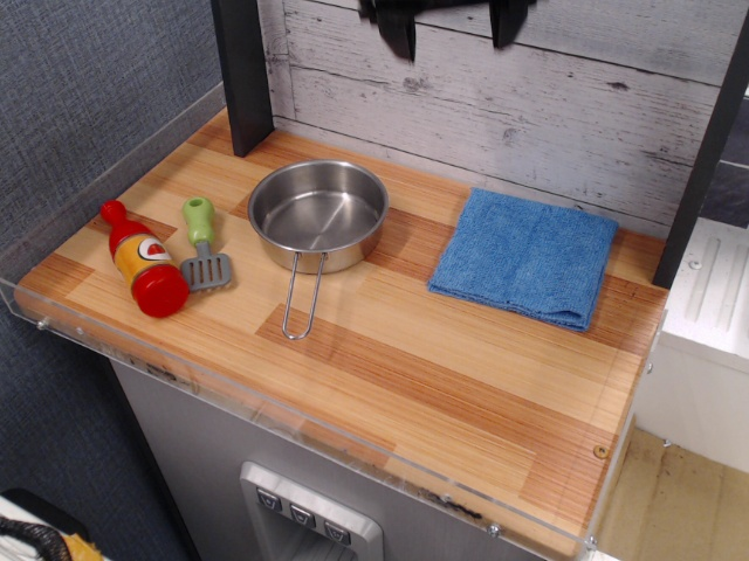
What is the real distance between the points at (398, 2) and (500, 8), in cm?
5.4
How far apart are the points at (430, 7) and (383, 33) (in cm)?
2.9
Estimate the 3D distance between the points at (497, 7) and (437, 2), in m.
0.032
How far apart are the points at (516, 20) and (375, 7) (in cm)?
7.7
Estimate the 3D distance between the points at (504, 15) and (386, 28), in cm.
6.3
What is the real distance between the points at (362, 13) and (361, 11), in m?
0.001
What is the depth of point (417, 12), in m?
0.389
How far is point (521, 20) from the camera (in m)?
0.386
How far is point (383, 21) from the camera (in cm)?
38.0
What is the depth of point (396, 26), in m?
0.384
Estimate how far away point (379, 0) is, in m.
0.377
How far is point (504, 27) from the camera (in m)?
0.393
